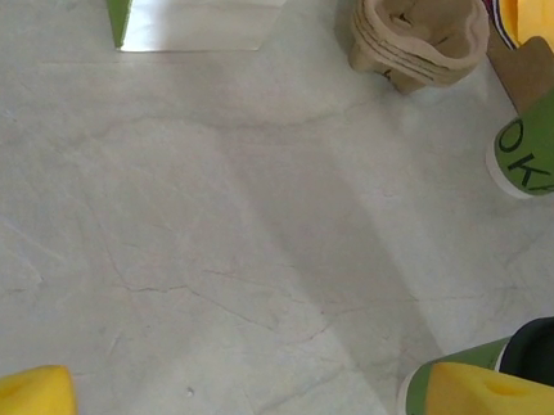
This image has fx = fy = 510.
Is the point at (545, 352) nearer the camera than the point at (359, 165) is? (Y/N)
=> Y.
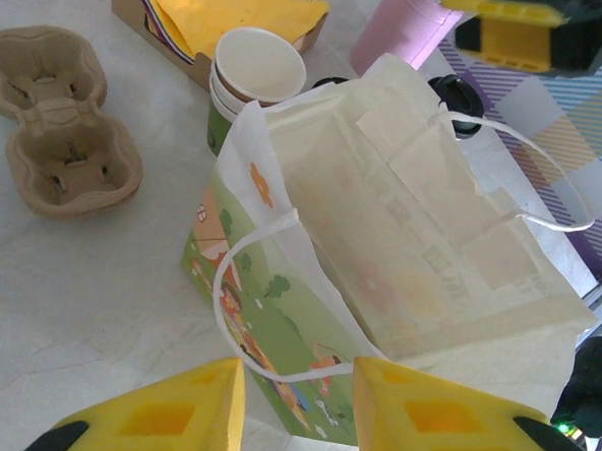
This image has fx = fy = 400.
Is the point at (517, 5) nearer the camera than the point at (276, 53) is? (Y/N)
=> Y.
